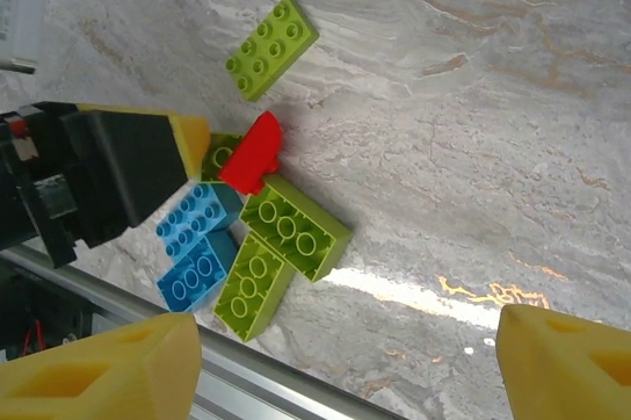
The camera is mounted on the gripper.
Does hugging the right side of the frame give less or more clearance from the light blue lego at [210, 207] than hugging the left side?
more
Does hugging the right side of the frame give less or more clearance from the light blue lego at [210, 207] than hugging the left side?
more
